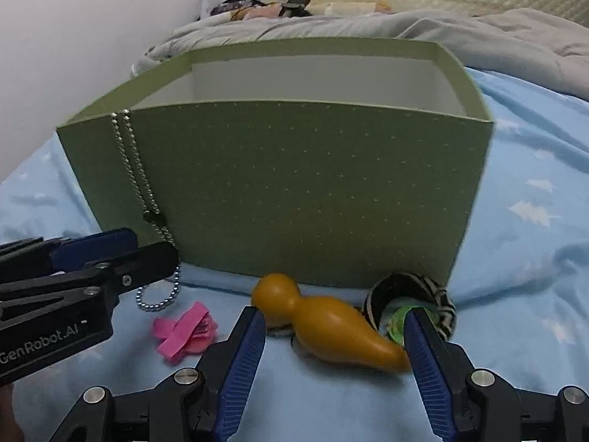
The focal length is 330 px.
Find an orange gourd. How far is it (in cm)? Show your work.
Position in the image: (331, 329)
Opposite edges: (317, 357), (345, 302)
Size in the image = √((345 - 317)² + (357 - 302)²) = 62 px
Real size ≈ 2.8 cm
Distance from the camera = focal length · real size / size in the image = 330 · 2.8 / 62 = 14.9 cm
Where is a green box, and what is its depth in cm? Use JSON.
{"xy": [322, 162], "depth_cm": 13.7}
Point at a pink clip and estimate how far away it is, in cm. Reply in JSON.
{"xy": [184, 336], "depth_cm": 14.8}
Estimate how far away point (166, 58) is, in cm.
66.2
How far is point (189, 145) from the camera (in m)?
0.144
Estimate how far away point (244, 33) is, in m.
0.689
